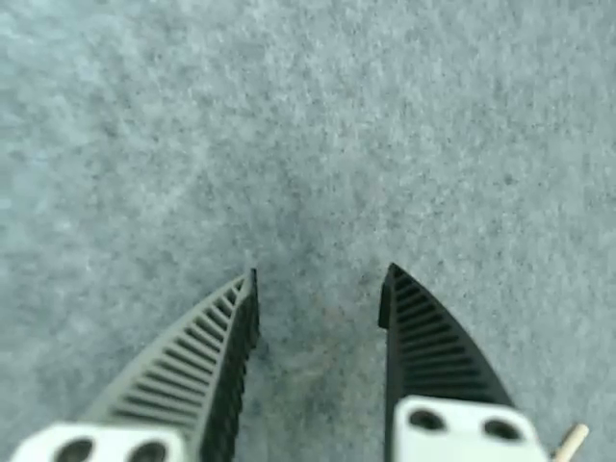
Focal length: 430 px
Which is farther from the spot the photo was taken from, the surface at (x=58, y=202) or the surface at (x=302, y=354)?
The surface at (x=302, y=354).

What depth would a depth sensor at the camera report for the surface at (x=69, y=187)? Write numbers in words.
Ninety-seven millimetres.

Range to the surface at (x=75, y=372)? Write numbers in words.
Ninety-nine millimetres.

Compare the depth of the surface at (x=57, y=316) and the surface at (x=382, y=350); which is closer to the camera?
The surface at (x=57, y=316).

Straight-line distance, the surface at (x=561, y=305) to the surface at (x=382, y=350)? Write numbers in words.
One hundred eleven millimetres.

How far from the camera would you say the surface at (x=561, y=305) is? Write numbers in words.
Two hundred six millimetres.

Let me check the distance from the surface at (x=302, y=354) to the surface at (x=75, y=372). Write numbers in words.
Sixty-one millimetres.

